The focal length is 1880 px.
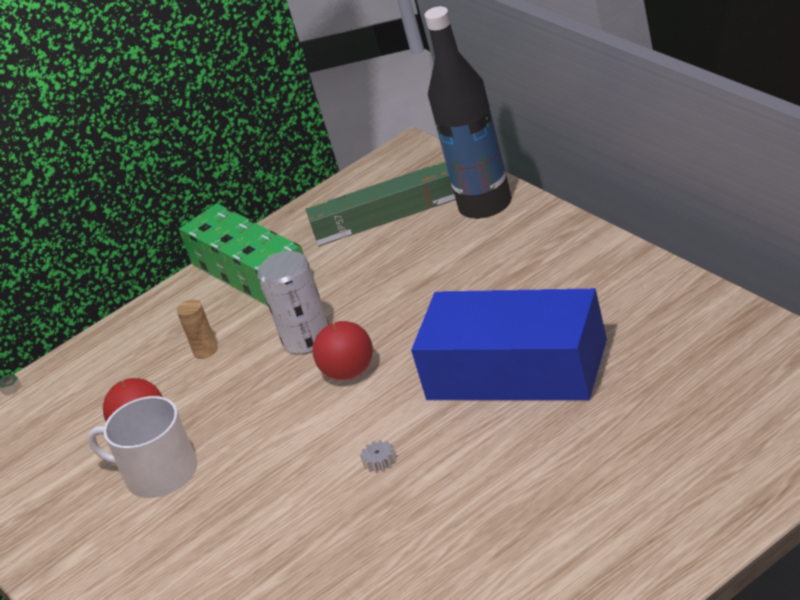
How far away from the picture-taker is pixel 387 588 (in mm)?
2038

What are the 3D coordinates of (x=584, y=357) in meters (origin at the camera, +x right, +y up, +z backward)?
(0.215, -0.067, -2.184)

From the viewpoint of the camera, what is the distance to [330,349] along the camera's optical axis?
2.30 m

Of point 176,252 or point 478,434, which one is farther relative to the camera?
point 176,252

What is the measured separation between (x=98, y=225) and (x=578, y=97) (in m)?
0.81

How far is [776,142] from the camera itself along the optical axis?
7.244ft

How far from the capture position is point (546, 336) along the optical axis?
86.07 inches

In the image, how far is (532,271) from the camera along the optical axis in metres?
2.43

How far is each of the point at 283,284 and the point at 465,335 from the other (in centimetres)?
25.8

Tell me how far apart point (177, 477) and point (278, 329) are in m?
0.26

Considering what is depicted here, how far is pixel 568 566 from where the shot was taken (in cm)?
199.9

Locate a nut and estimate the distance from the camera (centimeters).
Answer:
[9, 384], 248.6 centimeters

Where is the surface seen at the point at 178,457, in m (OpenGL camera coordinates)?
(-0.264, -0.188, -2.238)

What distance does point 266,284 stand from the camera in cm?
234.7

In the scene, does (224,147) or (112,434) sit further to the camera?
(224,147)

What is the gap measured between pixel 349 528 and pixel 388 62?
197.2 centimetres

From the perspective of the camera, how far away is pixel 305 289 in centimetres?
235.6

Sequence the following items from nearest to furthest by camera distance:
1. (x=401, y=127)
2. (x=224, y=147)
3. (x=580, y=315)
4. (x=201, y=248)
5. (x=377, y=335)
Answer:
(x=580, y=315) < (x=377, y=335) < (x=201, y=248) < (x=224, y=147) < (x=401, y=127)

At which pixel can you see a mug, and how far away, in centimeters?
[148, 447], 220.7 centimeters
